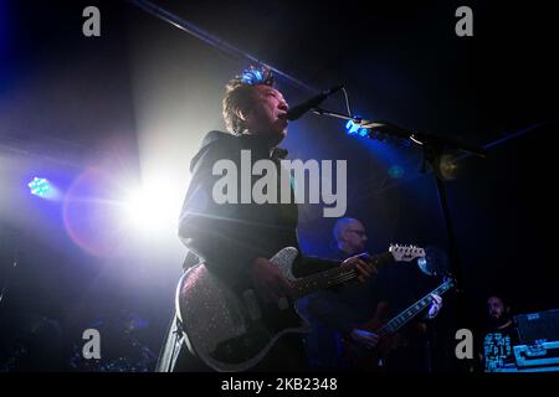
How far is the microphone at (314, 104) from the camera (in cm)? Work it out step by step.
Edges: (285, 117), (343, 87)
Actual size across the line of sight ~ 41.2 cm
Size in the image = sqrt((343 - 285)**2 + (117 - 87)**2) = 65 px
Focal length ~ 390 px
Depth = focal length * actual size / size in the image = 390 * 41.2 / 65 = 247.2 cm
